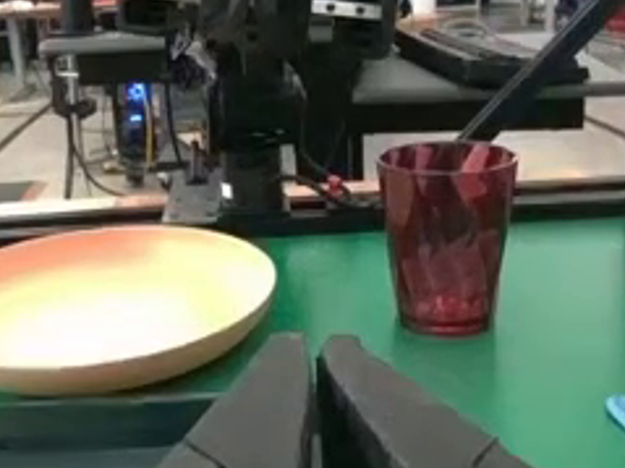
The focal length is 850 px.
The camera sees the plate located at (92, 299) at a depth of 63 cm.
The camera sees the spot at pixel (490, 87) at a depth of 117 cm.
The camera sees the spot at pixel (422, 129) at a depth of 117 cm.
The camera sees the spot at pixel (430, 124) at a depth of 117 cm.
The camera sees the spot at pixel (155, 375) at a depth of 49 cm.
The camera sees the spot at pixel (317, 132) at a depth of 119 cm.
